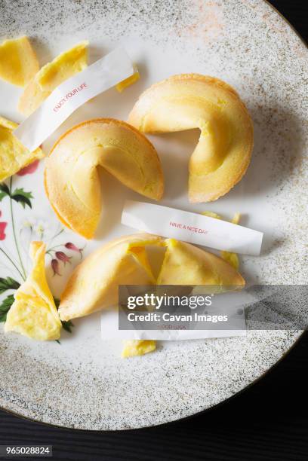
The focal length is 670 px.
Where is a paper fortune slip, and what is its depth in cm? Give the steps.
Pixel: (191, 227)
Edge pixels: (123, 211), (260, 244)
Apparent size = sqrt((260 - 123)^2 + (244 - 211)^2) = 141 px
Physical size: about 7.1 cm
Distance = focal length * physical size / apparent size = 670 * 7.1 / 141 = 33.7 cm
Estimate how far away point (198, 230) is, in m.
0.338
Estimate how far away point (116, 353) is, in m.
0.340
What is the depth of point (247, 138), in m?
0.332
